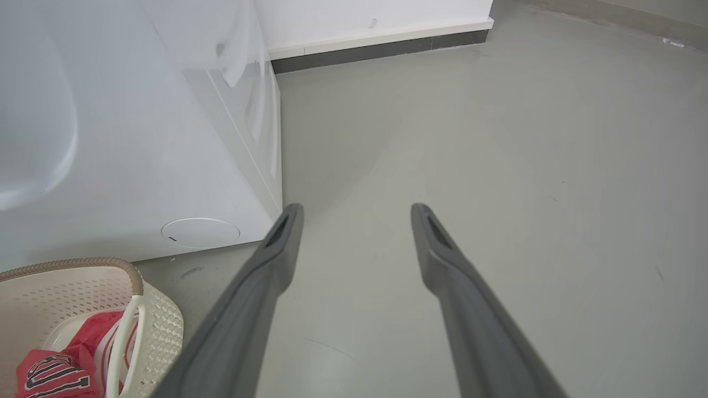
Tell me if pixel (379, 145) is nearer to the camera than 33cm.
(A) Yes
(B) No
B
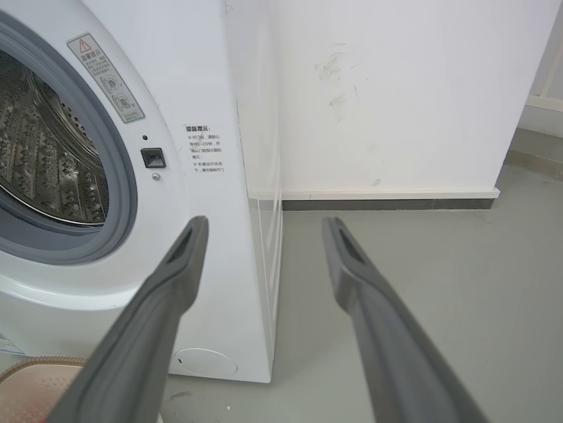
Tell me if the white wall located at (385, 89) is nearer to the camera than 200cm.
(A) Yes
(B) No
A
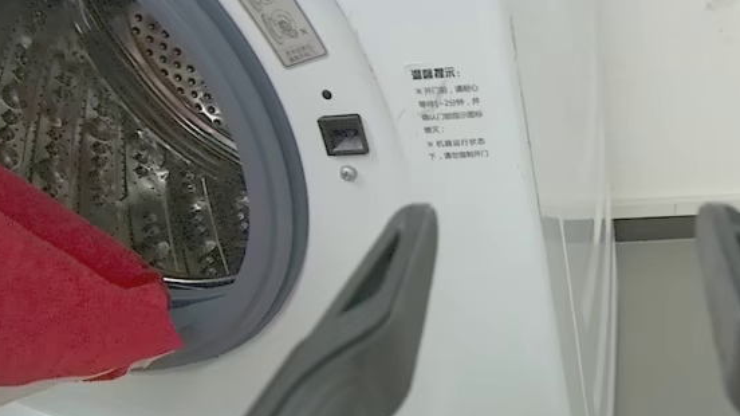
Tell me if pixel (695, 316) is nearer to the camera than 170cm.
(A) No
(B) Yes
B
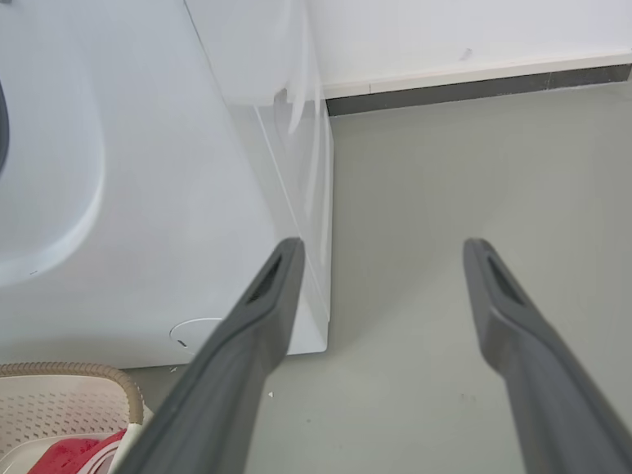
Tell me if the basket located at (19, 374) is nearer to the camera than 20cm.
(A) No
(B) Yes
A
